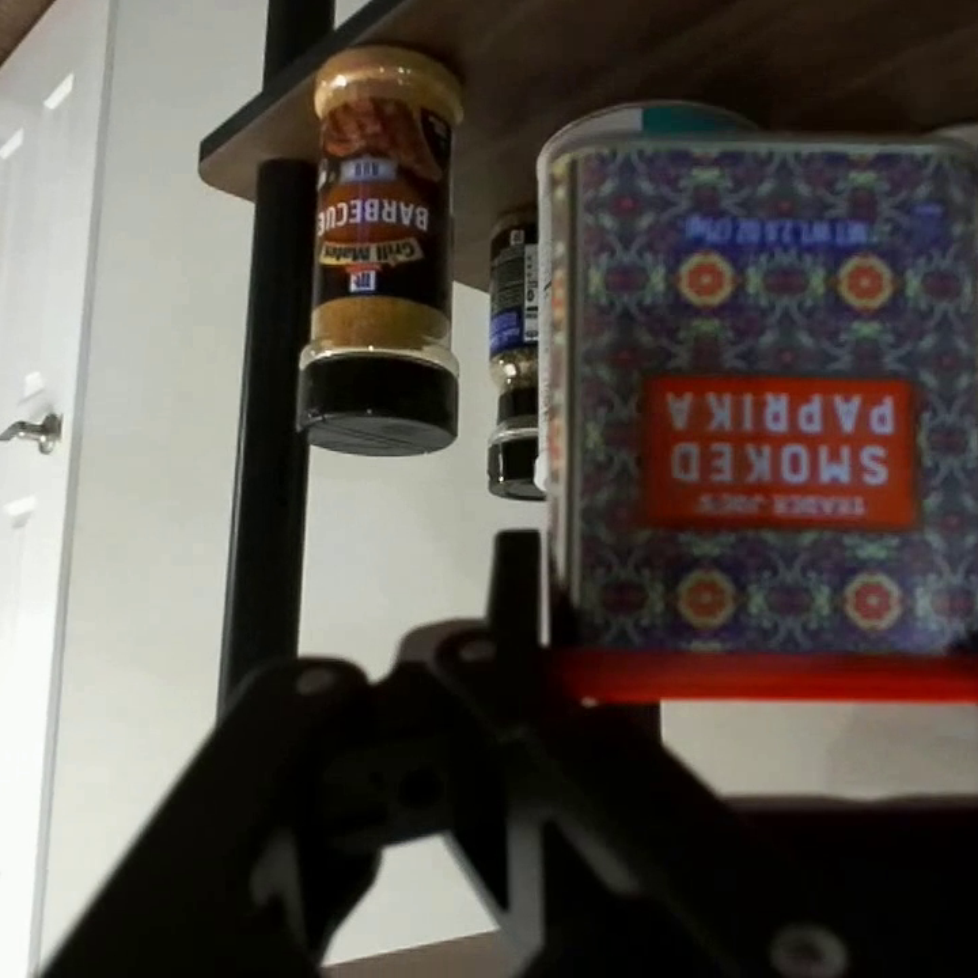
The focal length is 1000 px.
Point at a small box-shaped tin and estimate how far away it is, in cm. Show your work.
Location: (774, 318)
Edges: (768, 136), (768, 652)
Apparent size = 652 - 136 = 516 px
True size: about 7.2 cm
Depth = focal length * true size / apparent size = 1000 * 7.2 / 516 = 14.0 cm
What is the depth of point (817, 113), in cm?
39.4
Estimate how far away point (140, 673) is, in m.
1.299
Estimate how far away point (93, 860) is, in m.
1.317
